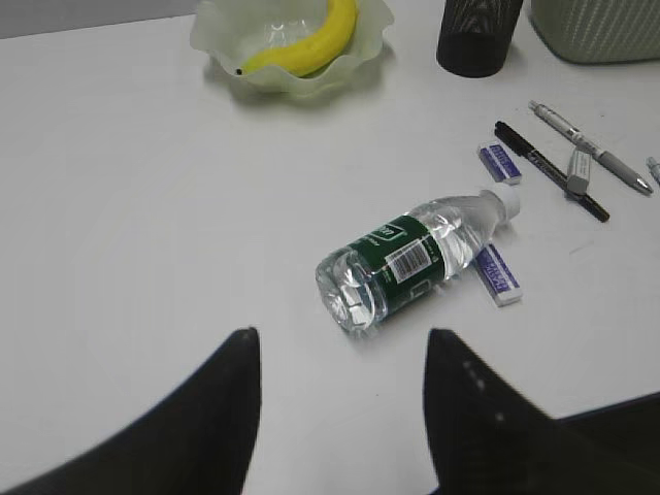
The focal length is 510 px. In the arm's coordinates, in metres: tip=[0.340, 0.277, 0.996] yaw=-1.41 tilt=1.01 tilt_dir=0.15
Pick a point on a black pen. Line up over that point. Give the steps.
Black pen: pixel (505, 133)
Spot straight below the gripper: below the picture
Offset right in the picture ≈ 0.172 m
Offset up in the picture ≈ 0.328 m
Picture right, in the arm's axes = (cos(yaw), sin(yaw)) = (cos(-1.41), sin(-1.41)) = (0.160, -0.987)
Picture up, in the arm's axes = (-sin(yaw), cos(yaw)) = (0.987, 0.160)
Move = offset right × picture right + offset up × picture up = 0.172 × (0.160, -0.987) + 0.328 × (0.987, 0.160) = (0.351, -0.117) m
Target = tip + move = (0.340, 0.277) + (0.351, -0.117) = (0.691, 0.160) m
Length of the move = √(0.351² + (-0.117)²) = 0.370 m
Lined up before moving (within 0.02 m)? 0.370 ≥ 0.02, so no
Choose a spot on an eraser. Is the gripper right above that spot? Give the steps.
Eraser: pixel (491, 154)
Spot straight below the gripper: below the picture
Offset right in the picture ≈ 0.151 m
Offset up in the picture ≈ 0.296 m
Picture right, in the arm's axes = (cos(yaw), sin(yaw)) = (cos(-1.41), sin(-1.41)) = (0.160, -0.987)
Picture up, in the arm's axes = (-sin(yaw), cos(yaw)) = (0.987, 0.160)
Move = offset right × picture right + offset up × picture up = 0.151 × (0.160, -0.987) + 0.296 × (0.987, 0.160) = (0.316, -0.102) m
Target = tip + move = (0.340, 0.277) + (0.316, -0.102) = (0.656, 0.175) m
Length of the move = √(0.316² + (-0.102)²) = 0.332 m
Lined up (within 0.02 m)? 0.332 ≥ 0.02, so no
